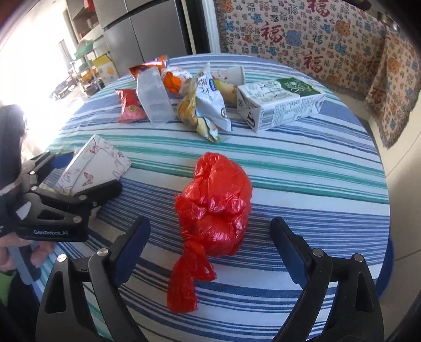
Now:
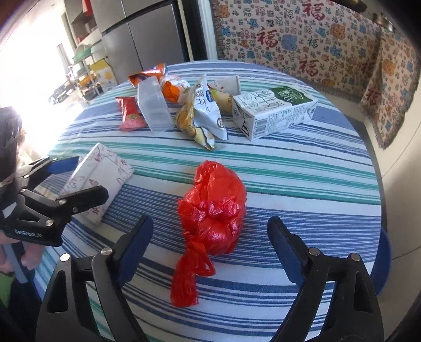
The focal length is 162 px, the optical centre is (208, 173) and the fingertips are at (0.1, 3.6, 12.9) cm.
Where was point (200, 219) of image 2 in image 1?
[200, 216]
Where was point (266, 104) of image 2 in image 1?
[273, 95]
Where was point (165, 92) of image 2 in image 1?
[166, 82]
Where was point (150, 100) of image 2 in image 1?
[150, 90]
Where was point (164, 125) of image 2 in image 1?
[164, 117]
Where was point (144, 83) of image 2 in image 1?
[144, 74]
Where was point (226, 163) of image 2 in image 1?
[230, 155]
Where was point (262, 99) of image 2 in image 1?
[269, 89]
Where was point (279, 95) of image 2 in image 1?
[286, 86]
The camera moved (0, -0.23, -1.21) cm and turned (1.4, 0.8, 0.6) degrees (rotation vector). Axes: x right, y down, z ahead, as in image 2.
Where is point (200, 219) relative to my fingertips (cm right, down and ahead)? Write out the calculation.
Match in image 1: (200, 216)
Lens distortion: small
Without the rotation = (200, 216) rotated by (-1.4, -0.8, -0.6) degrees = (198, 220)
Shift in x = 198 − 200 = -2 px, too small to triangulate
Depth by eye ≈ 9.9 cm
Right of the camera = (x − centre x) × depth / focal length = (200 − 208) × 9.9 / 162 = -0.5 cm
Down from the camera = (y − centre y) × depth / focal length = (219 − 173) × 9.9 / 162 = 2.8 cm
From the fingertips = (right, down, depth) − fingertips = (-0.5, 2.8, 9.9) − (0.1, 3.6, 12.9) = (-0.6, -0.8, -3.0) cm
Between the fingers? maybe
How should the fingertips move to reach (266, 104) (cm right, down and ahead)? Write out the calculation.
Match in image 1: (273, 95)
Lens distortion: too large to triangulate
Depth by eye ≈ 16.1 cm
Right of the camera ≈ 6.4 cm
Down from the camera ≈ -7.7 cm
From the fingertips = (right, down, depth) − fingertips = (6.4, -7.7, 16.1) − (0.1, 3.6, 12.9) = (6.3, -11.3, 3.2) cm
Between the fingers? no
